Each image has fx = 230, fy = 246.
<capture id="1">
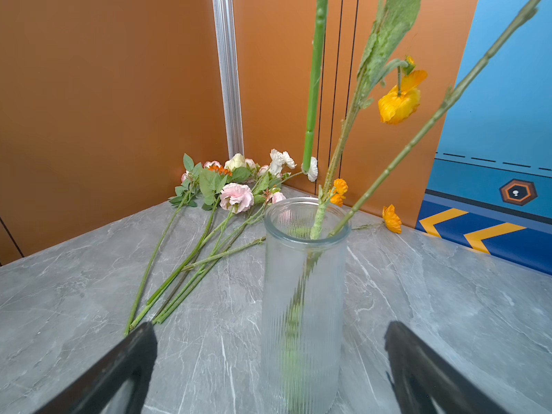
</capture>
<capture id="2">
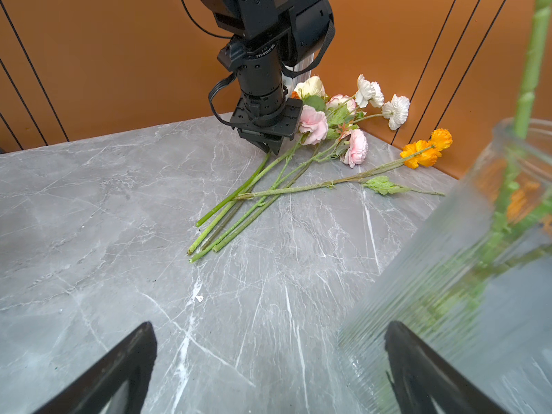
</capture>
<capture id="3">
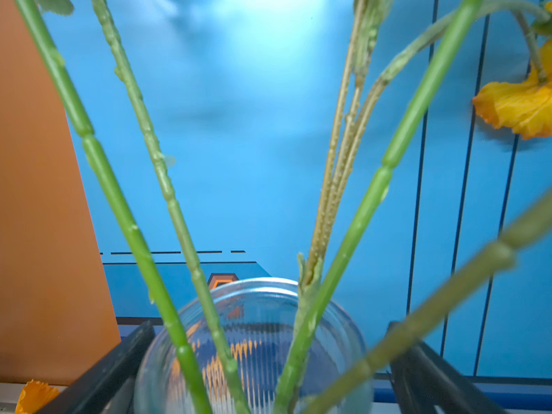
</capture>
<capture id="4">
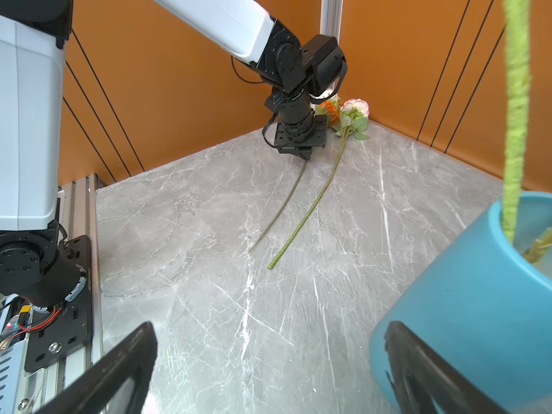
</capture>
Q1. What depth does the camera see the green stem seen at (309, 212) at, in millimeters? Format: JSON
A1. {"answer_mm": 432}

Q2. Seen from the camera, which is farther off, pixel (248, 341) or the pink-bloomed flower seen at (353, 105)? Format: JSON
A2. {"answer": "pink-bloomed flower seen at (353, 105)"}

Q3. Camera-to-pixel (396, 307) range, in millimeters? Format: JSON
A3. {"answer_mm": 217}

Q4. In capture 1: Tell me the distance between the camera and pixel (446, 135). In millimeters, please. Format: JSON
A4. {"answer_mm": 460}

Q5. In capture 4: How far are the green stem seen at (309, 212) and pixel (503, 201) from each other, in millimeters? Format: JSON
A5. {"answer_mm": 309}

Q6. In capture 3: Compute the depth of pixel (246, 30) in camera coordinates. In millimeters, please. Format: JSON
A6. {"answer_mm": 184}

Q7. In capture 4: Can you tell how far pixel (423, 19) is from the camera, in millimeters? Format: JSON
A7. {"answer_mm": 498}

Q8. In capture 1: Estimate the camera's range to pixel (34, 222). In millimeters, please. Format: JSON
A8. {"answer_mm": 512}

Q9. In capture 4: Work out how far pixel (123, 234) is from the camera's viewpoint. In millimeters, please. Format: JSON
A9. {"answer_mm": 428}

